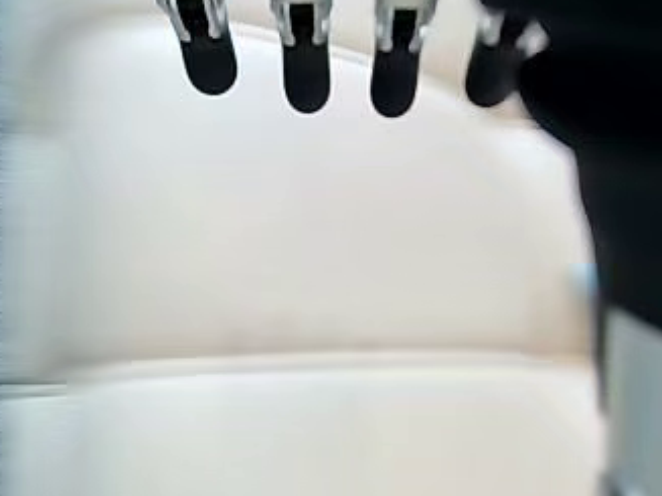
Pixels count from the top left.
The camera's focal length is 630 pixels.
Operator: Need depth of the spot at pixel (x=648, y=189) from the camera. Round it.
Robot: 0.06 metres
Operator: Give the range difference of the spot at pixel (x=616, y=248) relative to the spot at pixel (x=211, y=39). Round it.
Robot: -0.09 metres
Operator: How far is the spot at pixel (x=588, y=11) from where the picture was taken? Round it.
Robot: 0.05 metres
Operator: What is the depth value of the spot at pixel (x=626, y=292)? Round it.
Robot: 0.07 metres
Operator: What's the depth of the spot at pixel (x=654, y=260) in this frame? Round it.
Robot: 0.06 metres
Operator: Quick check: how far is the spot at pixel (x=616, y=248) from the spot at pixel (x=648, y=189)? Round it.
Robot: 0.01 metres
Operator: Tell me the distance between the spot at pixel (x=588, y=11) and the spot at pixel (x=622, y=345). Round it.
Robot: 0.04 metres
